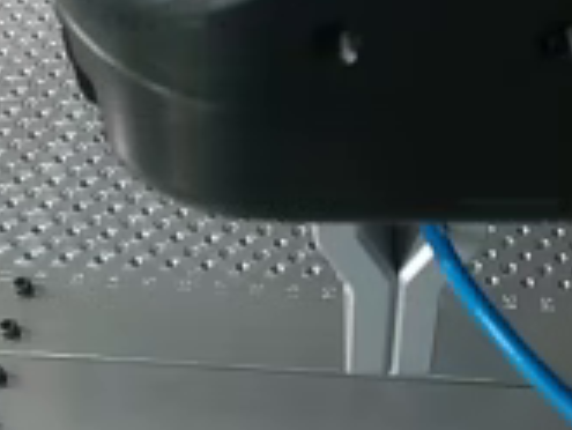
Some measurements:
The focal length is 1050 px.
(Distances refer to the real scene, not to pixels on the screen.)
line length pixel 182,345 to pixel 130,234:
0.089m
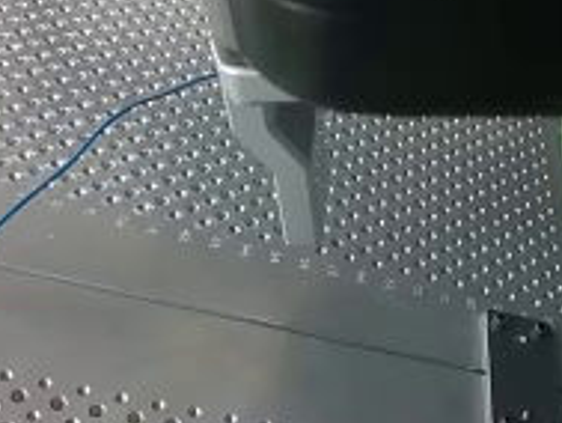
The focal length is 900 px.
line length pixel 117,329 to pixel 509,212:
0.319m
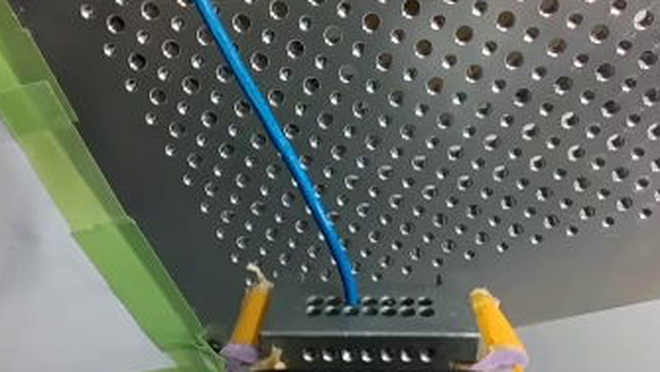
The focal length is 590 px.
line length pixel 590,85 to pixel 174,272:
0.269m
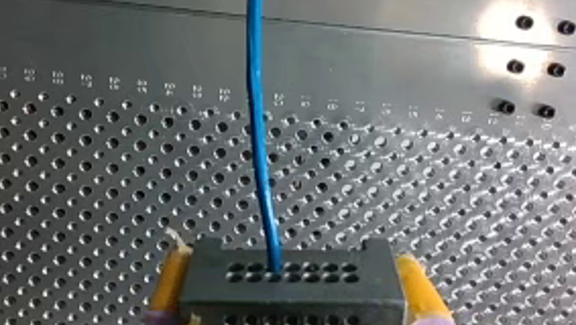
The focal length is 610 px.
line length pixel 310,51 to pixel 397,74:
0.066m
